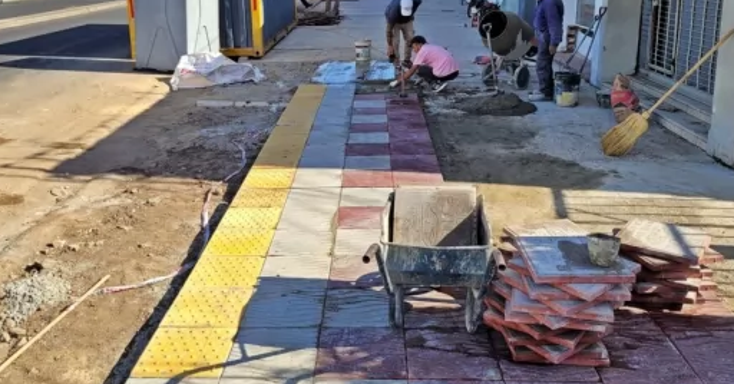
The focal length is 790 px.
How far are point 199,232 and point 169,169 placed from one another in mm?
2219

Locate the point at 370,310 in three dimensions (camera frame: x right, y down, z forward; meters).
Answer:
(0.02, 0.76, 5.09)

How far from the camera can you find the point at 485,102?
11254 millimetres

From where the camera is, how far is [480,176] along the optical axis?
8135 mm

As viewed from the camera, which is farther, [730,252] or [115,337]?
[730,252]

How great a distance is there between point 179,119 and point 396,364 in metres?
7.82

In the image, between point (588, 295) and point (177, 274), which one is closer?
point (588, 295)

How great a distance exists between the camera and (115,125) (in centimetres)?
1107

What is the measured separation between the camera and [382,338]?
15.4 feet

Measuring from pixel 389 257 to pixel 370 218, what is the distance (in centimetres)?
229

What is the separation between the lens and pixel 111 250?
6.48 metres

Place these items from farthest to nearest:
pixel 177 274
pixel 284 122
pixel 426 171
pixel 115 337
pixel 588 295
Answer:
pixel 284 122
pixel 426 171
pixel 177 274
pixel 115 337
pixel 588 295

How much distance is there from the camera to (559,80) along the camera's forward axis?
11335mm

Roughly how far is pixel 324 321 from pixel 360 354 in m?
0.49

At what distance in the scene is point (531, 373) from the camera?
4318mm

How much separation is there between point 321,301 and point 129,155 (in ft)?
16.8

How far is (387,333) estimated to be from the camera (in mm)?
4764

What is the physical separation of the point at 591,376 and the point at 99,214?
4.93 m

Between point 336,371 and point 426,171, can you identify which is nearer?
point 336,371

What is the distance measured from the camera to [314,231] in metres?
6.52

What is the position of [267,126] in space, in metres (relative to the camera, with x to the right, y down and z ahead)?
(-1.36, -0.89, 10.80)

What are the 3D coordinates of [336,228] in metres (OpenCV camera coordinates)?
(-0.26, 0.30, 6.57)

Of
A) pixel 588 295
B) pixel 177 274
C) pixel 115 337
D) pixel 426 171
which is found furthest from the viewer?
pixel 426 171
